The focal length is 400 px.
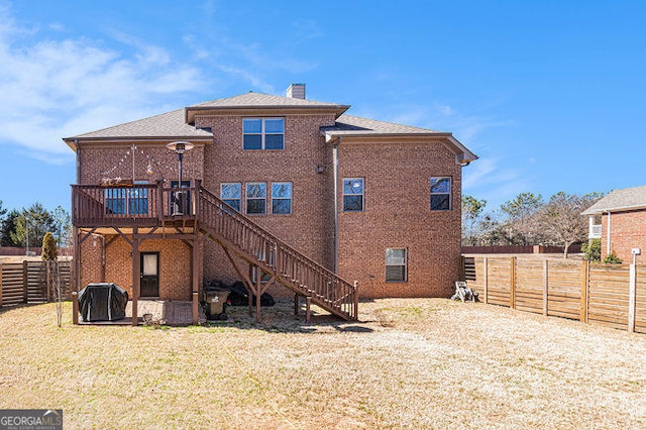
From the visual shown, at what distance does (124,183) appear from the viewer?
12.1 metres

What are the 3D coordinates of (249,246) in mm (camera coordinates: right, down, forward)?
(-2302, 1000, 12492)

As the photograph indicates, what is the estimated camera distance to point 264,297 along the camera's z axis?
15.5m

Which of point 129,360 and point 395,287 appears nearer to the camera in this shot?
point 129,360

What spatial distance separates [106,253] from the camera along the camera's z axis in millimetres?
15828

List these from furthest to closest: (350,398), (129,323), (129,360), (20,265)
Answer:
(20,265) > (129,323) > (129,360) > (350,398)

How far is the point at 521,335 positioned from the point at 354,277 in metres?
6.97

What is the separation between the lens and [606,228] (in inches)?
1175

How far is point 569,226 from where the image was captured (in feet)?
153

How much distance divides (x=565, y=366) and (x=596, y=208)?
2887 cm

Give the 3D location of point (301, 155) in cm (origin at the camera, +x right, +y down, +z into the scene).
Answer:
(-95, -259, 1742)

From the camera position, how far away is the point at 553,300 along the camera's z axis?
13297 millimetres

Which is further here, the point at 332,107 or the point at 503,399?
the point at 332,107

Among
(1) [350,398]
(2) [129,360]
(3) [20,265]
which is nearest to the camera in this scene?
(1) [350,398]

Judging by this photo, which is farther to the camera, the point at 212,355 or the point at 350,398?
the point at 212,355

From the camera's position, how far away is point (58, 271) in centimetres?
1421

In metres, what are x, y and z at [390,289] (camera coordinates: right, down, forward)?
(2.84, 3.13, 16.78)

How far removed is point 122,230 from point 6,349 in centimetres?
531

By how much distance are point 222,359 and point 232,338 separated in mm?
1884

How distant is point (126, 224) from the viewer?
38.8 feet

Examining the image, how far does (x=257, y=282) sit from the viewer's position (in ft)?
40.6

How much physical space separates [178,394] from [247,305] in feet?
30.0

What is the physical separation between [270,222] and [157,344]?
8413mm
